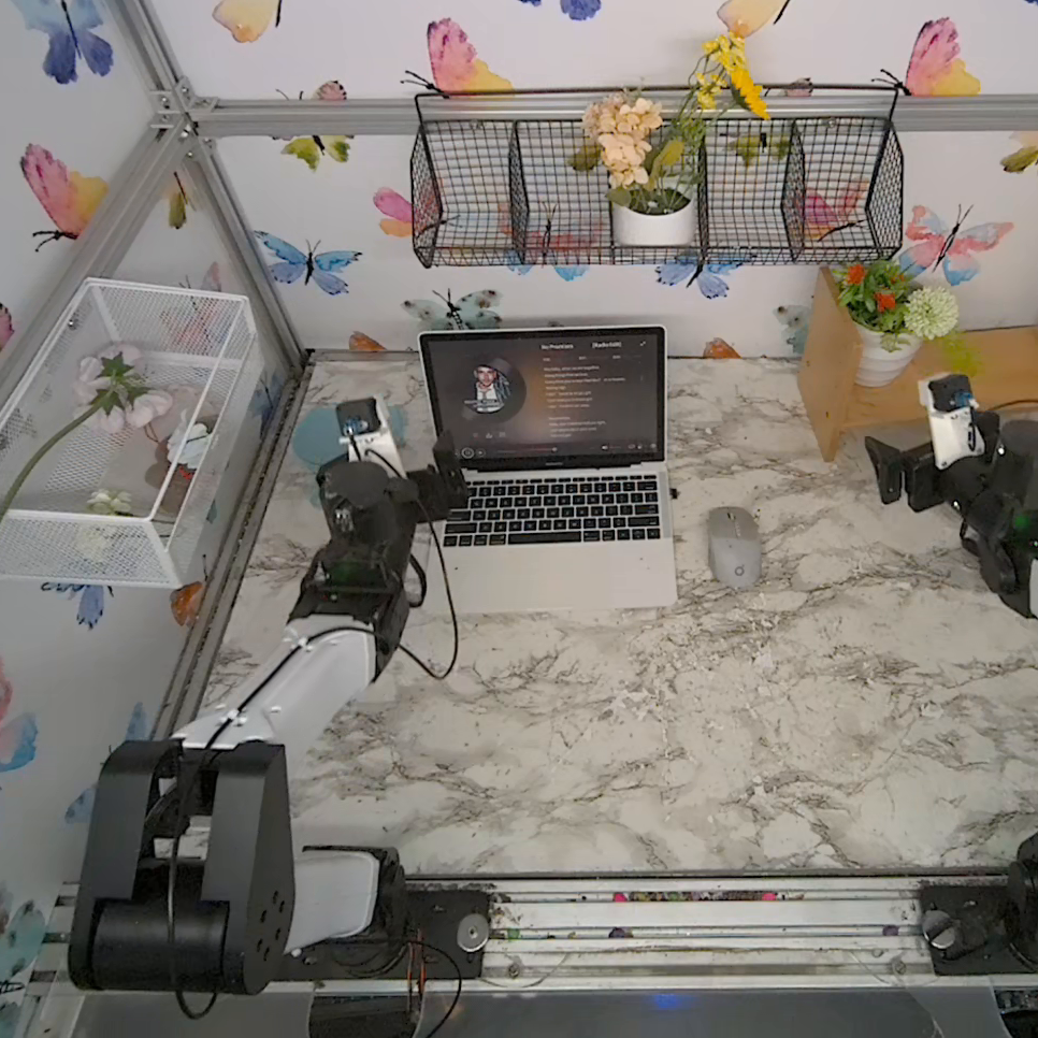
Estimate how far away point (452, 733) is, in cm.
87.8
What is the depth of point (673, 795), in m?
0.836
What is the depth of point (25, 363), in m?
0.673
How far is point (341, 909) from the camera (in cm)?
59.9
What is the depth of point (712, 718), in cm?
88.8
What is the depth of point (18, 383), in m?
0.659
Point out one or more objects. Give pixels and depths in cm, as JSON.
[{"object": "white pot with beige flowers", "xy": [650, 192], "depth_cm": 90.7}, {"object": "pink artificial flower with stem", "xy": [111, 385], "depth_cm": 72.9}, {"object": "green artificial plant with flowers", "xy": [878, 298], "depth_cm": 97.4}, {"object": "white ribbed flower pot", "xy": [878, 361], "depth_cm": 105.0}]
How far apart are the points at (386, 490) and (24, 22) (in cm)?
56.3
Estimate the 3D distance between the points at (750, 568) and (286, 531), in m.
0.593
